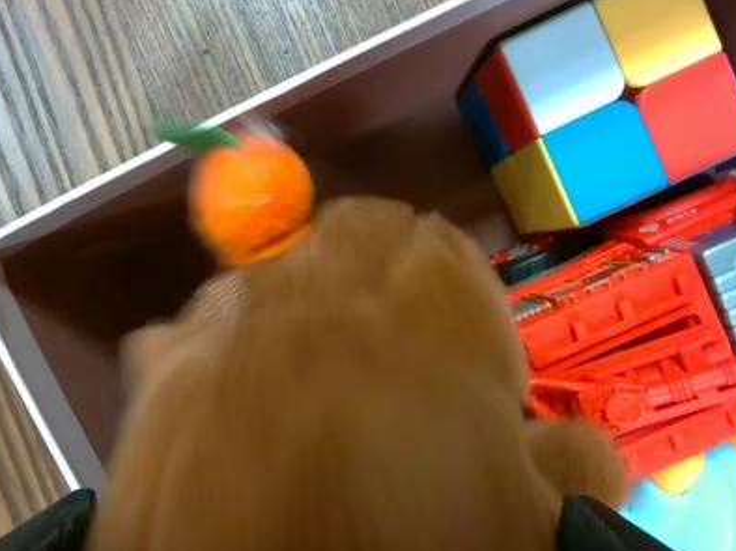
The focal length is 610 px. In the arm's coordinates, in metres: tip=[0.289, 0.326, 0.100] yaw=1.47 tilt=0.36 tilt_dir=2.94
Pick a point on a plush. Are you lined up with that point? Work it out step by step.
Plush: at (342, 486)
Where the gripper would land: (333, 521)
Error right in the image ≈ 0.001 m
Error up in the image ≈ 0.010 m
Image right, in the arm's axes = (cos(yaw), sin(yaw)) = (cos(1.47), sin(1.47)) = (0.101, 0.995)
Image up, in the arm's axes = (-sin(yaw), cos(yaw)) = (-0.995, 0.101)
Move = error right × image right + error up × image up = 0.001 × (0.101, 0.995) + 0.010 × (-0.995, 0.101) = (-0.010, 0.002) m
Goal = tip + move = (0.289, 0.326) + (-0.010, 0.002) = (0.279, 0.328) m
Length of the move = √((-0.010)² + 0.002²) = 0.010 m
Lined up (within 0.02 m)? 0.010 < 0.02, so yes
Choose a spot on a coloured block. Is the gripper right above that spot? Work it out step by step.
Coloured block: at (652, 14)
Where the gripper would land: (333, 521)
Error right in the image ≈ 0.080 m
Error up in the image ≈ 0.102 m
Image right, in the arm's axes = (cos(yaw), sin(yaw)) = (cos(1.47), sin(1.47)) = (0.101, 0.995)
Image up, in the arm's axes = (-sin(yaw), cos(yaw)) = (-0.995, 0.101)
Move = error right × image right + error up × image up = 0.080 × (0.101, 0.995) + 0.102 × (-0.995, 0.101) = (-0.093, 0.090) m
Goal = tip + move = (0.289, 0.326) + (-0.093, 0.090) = (0.196, 0.416) m
Length of the move = √((-0.093)² + 0.090²) = 0.129 m
Lined up (within 0.02 m)? 0.129 ≥ 0.02, so no
